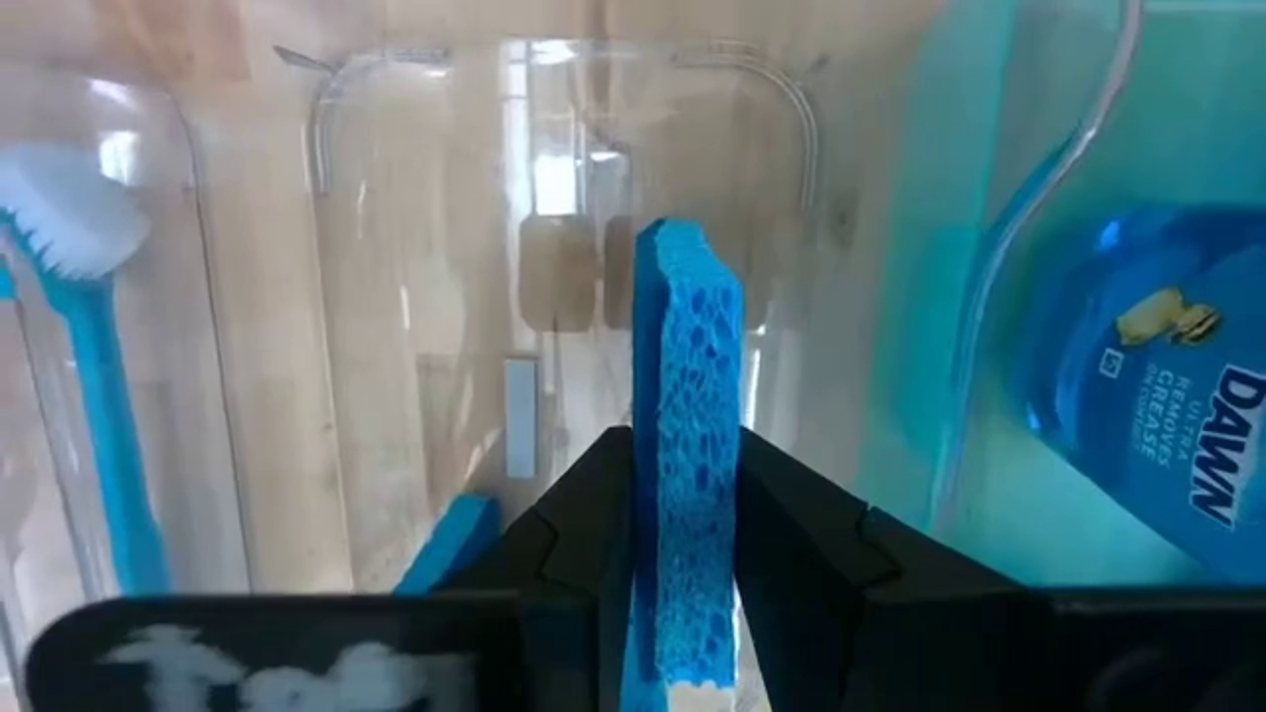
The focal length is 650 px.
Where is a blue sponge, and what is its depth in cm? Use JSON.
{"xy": [681, 396], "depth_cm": 8.4}
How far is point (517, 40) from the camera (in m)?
0.175
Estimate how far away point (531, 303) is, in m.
0.194
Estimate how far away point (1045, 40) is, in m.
0.166
